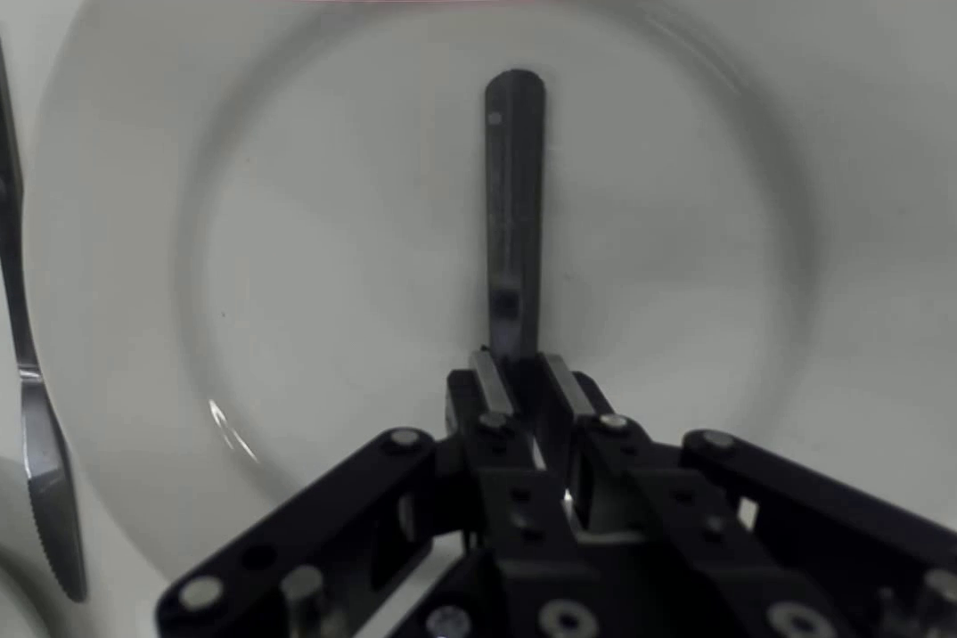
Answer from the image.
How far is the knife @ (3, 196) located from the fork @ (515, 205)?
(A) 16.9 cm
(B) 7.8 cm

(A)

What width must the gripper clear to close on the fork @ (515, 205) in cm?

1.5 cm.

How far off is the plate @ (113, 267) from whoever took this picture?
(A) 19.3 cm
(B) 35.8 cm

(A)

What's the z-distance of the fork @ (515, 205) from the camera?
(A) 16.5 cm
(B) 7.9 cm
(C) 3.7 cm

(A)

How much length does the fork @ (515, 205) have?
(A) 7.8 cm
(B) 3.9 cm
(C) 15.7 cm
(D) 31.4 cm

(A)

